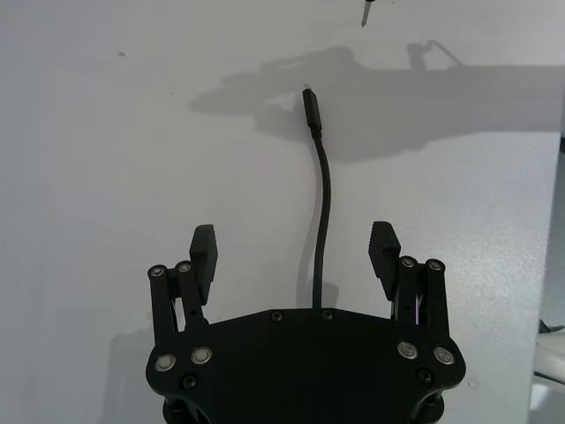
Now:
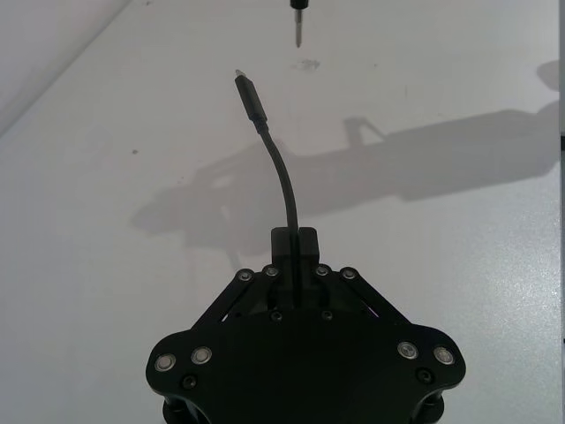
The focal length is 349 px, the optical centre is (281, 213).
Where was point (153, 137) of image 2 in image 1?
[152, 54]
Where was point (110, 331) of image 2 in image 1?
[96, 243]
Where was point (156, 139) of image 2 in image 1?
[156, 56]
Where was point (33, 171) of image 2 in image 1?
[13, 70]
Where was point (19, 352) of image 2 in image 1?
out of view
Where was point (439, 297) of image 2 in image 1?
[428, 243]
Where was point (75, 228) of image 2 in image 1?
[61, 136]
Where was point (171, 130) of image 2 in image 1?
[173, 50]
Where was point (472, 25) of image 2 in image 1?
out of view
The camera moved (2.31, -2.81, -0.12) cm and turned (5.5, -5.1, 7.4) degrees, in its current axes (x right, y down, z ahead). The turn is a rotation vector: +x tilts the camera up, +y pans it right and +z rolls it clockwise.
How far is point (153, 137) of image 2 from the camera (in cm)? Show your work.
Match in image 1: (152, 54)
Lens distortion: small
With the camera's turn undone = (152, 54) rotated by (-5.5, 5.1, -7.4) degrees = (174, 111)
Parallax in y = 111 − 137 = -26 px
Pixels from centre = 111 − 213 = -102 px
Depth = (focal length × move down − pixels from centre × move ahead) ÷ parallax = (349 × (-2.81) − (-102) × (-0.12)) ÷ (-26) = (-980.69 − 12.24) ÷ (-26) = -992.93 ÷ (-26) = 38.2 cm
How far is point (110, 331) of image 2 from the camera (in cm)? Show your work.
Match in image 1: (96, 243)
Lens distortion: small
With the camera's turn undone = (96, 243) rotated by (-5.5, 5.1, -7.4) degrees = (139, 296)
Parallax in y = 296 − 331 = -35 px
Pixels from centre = 296 − 213 = 83 px
Depth = (focal length × move down − pixels from centre × move ahead) ÷ parallax = (349 × (-2.81) − 83 × (-0.12)) ÷ (-35) = (-980.69 − (-9.96)) ÷ (-35) = -970.73 ÷ (-35) = 27.7 cm
